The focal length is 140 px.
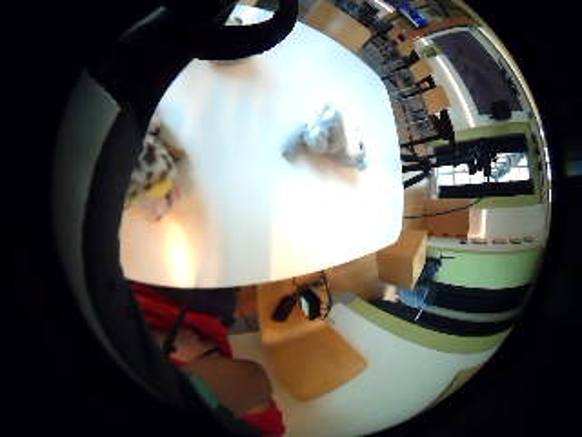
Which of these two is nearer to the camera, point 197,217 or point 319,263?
point 197,217

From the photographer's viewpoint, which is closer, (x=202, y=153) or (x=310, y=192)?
(x=202, y=153)

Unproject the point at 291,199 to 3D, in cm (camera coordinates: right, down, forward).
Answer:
(-0.6, -1.8, 22.5)

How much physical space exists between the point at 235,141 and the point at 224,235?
140 mm

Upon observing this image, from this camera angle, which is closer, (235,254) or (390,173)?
(235,254)

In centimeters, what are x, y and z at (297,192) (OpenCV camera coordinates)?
(0.3, -3.0, 23.0)

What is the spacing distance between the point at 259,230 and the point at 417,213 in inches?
121.04

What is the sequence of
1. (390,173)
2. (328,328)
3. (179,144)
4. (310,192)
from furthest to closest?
1. (328,328)
2. (390,173)
3. (310,192)
4. (179,144)

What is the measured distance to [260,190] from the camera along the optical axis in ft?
0.66

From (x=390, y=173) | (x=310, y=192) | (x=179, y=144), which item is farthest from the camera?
(x=390, y=173)

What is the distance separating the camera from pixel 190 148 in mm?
151

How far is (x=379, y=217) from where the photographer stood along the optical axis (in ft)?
1.12

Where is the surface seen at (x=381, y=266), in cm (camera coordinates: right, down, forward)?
(112.0, 74.4, 153.1)

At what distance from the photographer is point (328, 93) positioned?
0.26 meters

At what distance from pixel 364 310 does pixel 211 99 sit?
159.5cm

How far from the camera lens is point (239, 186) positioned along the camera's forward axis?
0.19 metres

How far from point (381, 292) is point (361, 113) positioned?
204.1 centimetres

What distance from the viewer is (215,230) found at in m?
0.17

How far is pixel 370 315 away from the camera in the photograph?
89.6cm

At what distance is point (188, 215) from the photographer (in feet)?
0.52

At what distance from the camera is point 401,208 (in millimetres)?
416

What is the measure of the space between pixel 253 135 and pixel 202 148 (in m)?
0.08

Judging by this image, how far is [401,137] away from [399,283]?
8.597 ft
